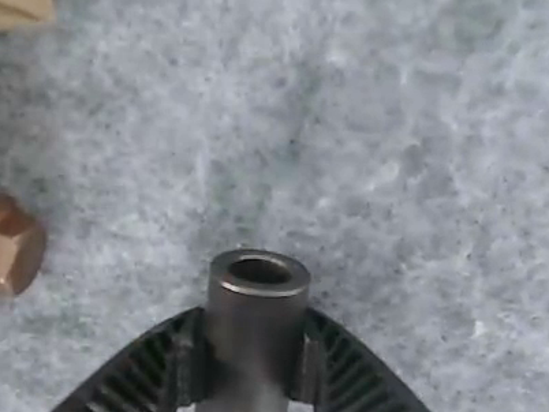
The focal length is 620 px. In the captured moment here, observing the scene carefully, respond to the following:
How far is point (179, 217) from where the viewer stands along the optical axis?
5.09 inches

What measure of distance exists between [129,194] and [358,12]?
0.058m

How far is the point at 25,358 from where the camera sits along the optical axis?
0.137m

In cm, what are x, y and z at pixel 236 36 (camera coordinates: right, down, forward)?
(-0.7, -3.3, 12.1)

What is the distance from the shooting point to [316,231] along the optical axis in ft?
0.426

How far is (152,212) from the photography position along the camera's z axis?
129 millimetres

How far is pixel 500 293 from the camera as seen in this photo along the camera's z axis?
5.23 inches

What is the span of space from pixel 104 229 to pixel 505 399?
96 millimetres

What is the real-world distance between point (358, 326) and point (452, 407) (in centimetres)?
2.9

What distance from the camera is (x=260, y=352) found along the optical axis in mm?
110

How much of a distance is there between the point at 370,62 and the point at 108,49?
0.051m

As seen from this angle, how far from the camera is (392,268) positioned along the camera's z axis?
132 mm

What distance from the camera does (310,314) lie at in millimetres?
123

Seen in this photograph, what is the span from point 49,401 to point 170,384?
0.051 metres

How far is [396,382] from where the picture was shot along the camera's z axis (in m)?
0.103

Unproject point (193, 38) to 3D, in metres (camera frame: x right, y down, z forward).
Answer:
(-0.016, -0.032, 0.121)

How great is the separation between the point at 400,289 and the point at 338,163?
1.22 inches

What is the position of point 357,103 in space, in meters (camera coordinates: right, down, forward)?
(0.016, -0.020, 0.124)
